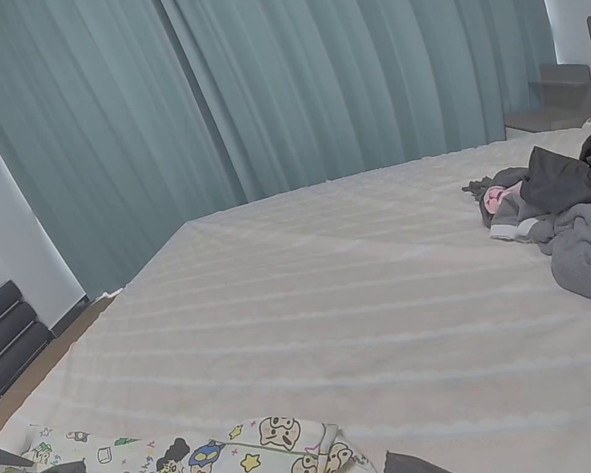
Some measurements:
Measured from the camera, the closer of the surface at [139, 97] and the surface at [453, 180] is the surface at [453, 180].
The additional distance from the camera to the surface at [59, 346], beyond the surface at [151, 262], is fifty-eight centimetres.
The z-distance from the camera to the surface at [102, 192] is one hundred eighty-five centimetres.
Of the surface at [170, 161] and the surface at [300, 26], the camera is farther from the surface at [170, 161].
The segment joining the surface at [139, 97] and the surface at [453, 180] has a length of one hundred fifty-four centimetres.
